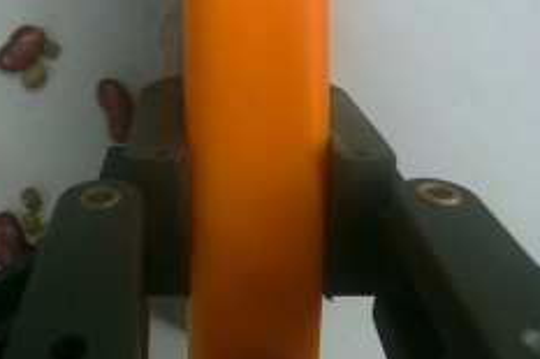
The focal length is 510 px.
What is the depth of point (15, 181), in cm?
12.3
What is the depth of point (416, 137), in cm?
18.3
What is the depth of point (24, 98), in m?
0.12
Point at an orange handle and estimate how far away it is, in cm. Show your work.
Position in the image: (256, 22)
Endpoints: (186, 125), (327, 125)
Apparent size = 327 - 186 = 141 px
Actual size ≈ 1.9 cm
Distance from the camera = focal length · actual size / apparent size = 510 · 1.9 / 141 = 6.9 cm
